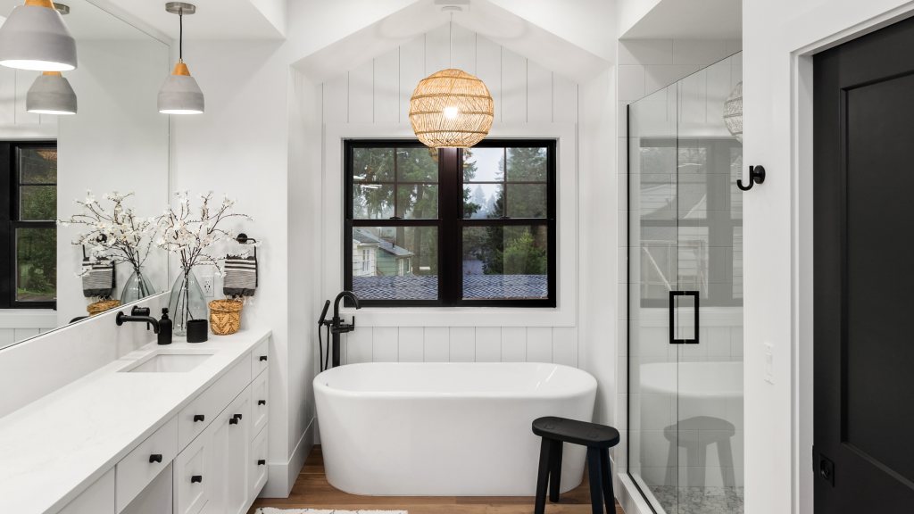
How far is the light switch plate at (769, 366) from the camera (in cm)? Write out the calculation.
Opposite edges: (768, 343), (769, 383)
Actual span ≈ 11.3 cm
Span in the image = √((769 − 768)² + (383 − 343)²) = 40 px
Focal length ≈ 550 px
Depth = focal length × actual span / span in the image = 550 × 11.3 / 40 = 155.4 cm
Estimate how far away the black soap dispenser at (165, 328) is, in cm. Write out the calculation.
Opposite edges: (166, 307), (164, 344)
Actual span ≈ 16.8 cm
Span in the image = √((166 − 164)² + (344 − 307)²) = 37 px
Depth = focal length × actual span / span in the image = 550 × 16.8 / 37 = 249.7 cm
